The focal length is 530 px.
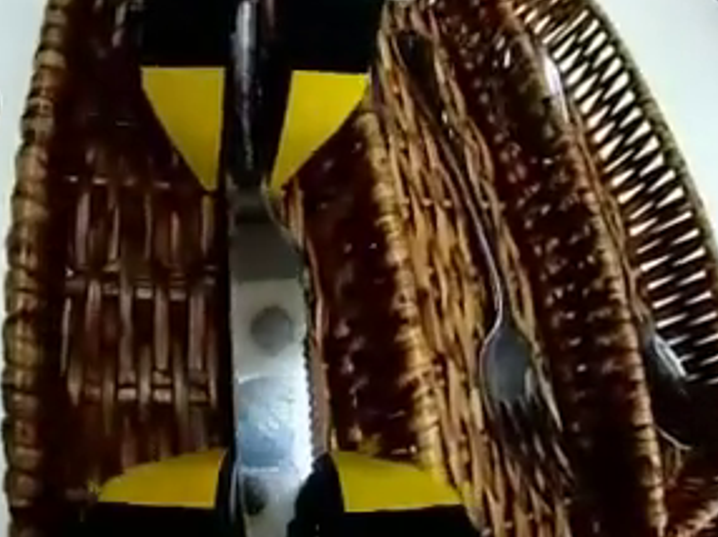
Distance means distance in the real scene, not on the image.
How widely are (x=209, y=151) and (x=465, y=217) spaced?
0.10m

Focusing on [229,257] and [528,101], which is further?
[528,101]

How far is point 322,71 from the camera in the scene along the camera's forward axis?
12.6 cm

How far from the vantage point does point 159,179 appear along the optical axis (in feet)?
0.50

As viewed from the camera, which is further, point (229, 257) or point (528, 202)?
point (528, 202)

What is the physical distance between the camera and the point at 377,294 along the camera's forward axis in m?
0.13

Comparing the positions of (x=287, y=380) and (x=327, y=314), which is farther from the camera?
(x=327, y=314)

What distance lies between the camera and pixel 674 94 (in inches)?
14.51

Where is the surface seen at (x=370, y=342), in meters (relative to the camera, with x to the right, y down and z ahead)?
(0.003, 0.019, 0.135)

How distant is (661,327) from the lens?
0.720 ft

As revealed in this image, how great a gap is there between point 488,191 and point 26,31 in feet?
0.62

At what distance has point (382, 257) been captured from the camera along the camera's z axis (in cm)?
13.1

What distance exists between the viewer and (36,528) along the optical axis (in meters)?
0.07

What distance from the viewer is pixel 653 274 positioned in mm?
225

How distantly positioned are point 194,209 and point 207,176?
1.5cm

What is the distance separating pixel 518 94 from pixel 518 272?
2.77 inches

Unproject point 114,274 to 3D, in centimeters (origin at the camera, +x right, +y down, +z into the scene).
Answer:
(-6.8, 0.2, 13.7)
